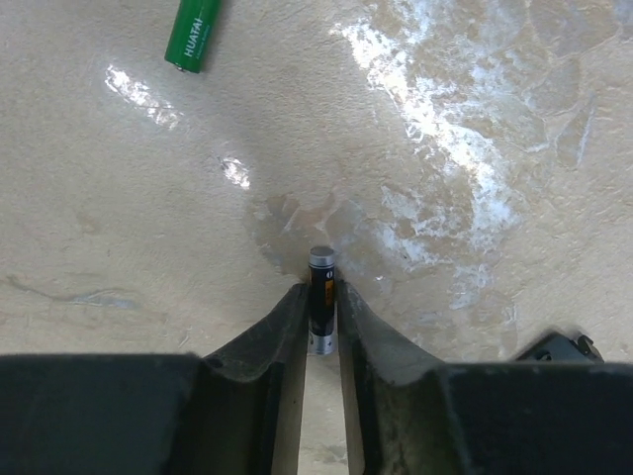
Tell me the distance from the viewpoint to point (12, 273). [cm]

Point (12, 273) sits about 14.3 cm away.

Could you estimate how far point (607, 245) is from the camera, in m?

Roughly 0.150 m.

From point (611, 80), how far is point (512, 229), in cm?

Estimated: 5.7 cm.

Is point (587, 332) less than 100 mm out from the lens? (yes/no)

no

